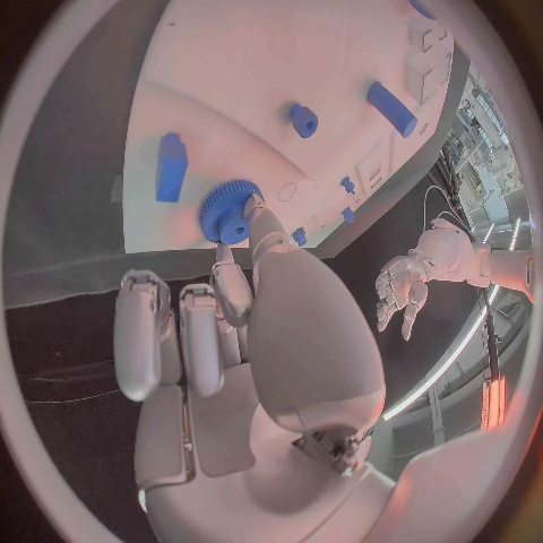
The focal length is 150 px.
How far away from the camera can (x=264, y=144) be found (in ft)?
0.314

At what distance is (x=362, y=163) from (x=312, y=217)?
0.103 m

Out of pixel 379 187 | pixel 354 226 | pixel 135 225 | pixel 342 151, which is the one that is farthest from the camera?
pixel 354 226

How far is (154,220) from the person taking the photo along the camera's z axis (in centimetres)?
9.8

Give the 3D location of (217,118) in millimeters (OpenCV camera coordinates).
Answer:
(-28, -70, 67)

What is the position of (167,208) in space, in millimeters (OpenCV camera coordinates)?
(-75, -38, 98)

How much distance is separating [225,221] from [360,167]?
185mm

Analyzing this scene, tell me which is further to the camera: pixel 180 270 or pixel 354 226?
pixel 354 226

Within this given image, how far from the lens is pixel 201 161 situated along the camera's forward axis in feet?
0.280

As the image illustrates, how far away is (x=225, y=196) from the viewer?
105 mm

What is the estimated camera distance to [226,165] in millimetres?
97

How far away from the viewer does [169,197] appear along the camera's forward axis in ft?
0.214

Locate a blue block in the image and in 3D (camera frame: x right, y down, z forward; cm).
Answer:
(171, 166), at (-4.3, -3.7, 5.4)

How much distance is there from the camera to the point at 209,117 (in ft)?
0.213

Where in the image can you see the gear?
[227, 210]

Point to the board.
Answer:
[260, 58]

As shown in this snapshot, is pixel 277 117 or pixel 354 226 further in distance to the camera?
pixel 354 226

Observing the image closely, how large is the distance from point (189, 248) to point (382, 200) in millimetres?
518

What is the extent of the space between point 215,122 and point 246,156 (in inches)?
1.29

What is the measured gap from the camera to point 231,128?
0.076m
